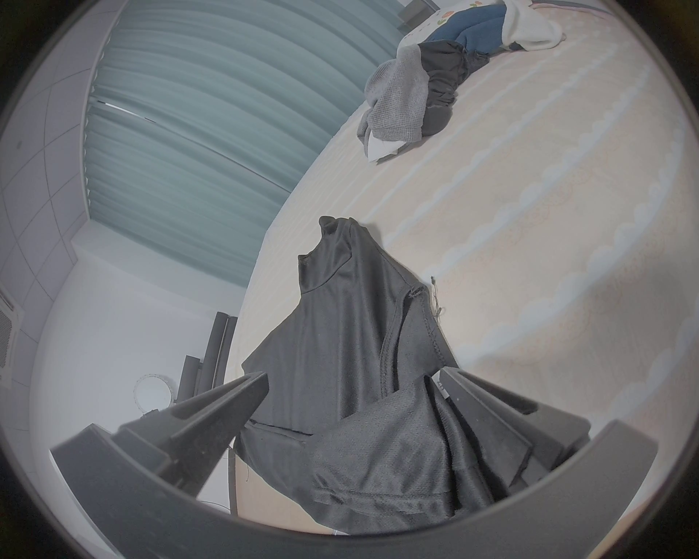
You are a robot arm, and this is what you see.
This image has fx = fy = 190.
Estimate how far from the lens point (256, 205) is. In metres, please. Use a full sentence.
Looking through the camera, point (256, 205) is about 1.56 m away.
Give the depth of point (226, 311) relative to the camera. In metres, please. Use a full sentence.
Point (226, 311) appears at a camera distance of 2.21 m.
How far is point (474, 222) from me, looking through this camera? In metres, please. Use a full sentence.
The distance between the lens and point (474, 222) is 0.15 m.
